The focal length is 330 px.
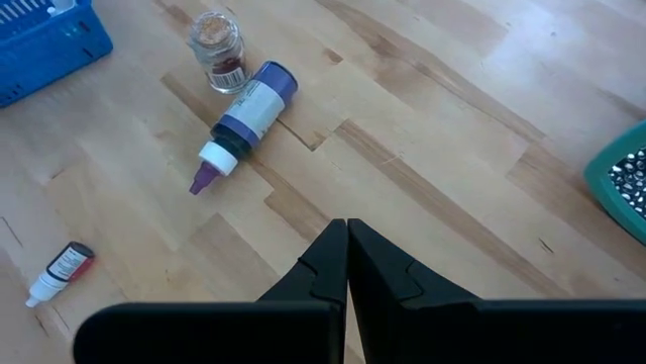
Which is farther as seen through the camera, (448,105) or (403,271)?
(448,105)

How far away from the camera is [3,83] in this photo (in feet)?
0.907

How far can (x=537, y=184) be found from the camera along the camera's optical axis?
0.257m

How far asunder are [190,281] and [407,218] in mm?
170

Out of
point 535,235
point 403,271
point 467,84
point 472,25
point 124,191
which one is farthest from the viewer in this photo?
point 472,25

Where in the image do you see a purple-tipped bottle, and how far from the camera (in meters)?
[245, 118], 0.248 meters

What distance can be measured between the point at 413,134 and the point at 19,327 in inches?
13.03

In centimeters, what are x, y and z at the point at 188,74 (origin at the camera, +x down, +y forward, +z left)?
(-10.1, 30.3, 12.6)

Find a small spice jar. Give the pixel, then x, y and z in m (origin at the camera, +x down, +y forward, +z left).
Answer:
(219,50), at (-0.101, 0.248, 0.079)

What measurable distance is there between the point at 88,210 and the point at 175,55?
0.160 m

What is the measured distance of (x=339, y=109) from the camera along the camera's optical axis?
11.23 inches

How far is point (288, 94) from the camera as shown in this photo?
0.266m

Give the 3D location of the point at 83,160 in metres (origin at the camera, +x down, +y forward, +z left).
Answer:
(-0.019, 0.277, 0.206)

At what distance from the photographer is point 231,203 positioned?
0.260 m

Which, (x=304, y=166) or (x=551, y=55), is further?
(x=551, y=55)

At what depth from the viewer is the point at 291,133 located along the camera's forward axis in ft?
0.914

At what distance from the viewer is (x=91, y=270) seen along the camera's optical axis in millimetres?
246

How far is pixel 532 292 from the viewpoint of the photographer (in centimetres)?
23.1

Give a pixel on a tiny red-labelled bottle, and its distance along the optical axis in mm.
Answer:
[60, 272], 228 mm

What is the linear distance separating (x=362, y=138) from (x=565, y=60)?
20.4cm
